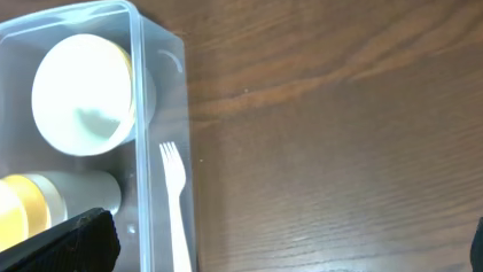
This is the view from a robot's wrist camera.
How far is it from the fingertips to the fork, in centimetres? 28.5
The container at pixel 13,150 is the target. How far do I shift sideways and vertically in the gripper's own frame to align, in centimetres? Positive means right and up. [-26.9, -11.5]
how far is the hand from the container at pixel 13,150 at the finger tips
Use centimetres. 37.4
